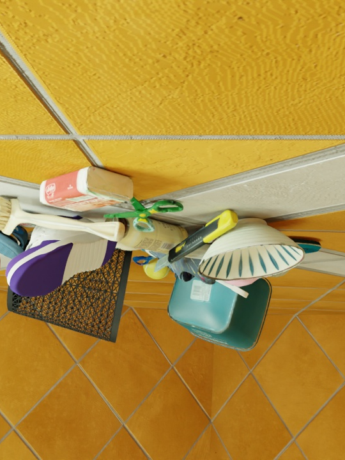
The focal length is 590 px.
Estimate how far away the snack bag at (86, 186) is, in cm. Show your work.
Edges: (39, 198), (132, 180)
Physical size across the view ≈ 12.7 cm
Apparent size = √((132 - 39)² + (198 - 180)²) = 95 px
Depth = focal length · physical size / apparent size = 590 · 12.7 / 95 = 78.9 cm
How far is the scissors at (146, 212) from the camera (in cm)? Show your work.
Edges: (105, 217), (183, 205)
Physical size across the view ≈ 12.3 cm
Apparent size = √((183 - 105)² + (217 - 205)²) = 79 px
Depth = focal length · physical size / apparent size = 590 · 12.3 / 79 = 91.9 cm
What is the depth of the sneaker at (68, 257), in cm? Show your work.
Edges: (12, 291), (113, 241)
Physical size across the view ≈ 18.3 cm
Apparent size = √((113 - 12)² + (291 - 241)²) = 113 px
Depth = focal length · physical size / apparent size = 590 · 18.3 / 113 = 95.5 cm
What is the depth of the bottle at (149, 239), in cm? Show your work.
Edges: (125, 231), (187, 236)
Physical size across the view ≈ 10.8 cm
Apparent size = √((187 - 125)² + (236 - 231)²) = 62 px
Depth = focal length · physical size / apparent size = 590 · 10.8 / 62 = 102.8 cm
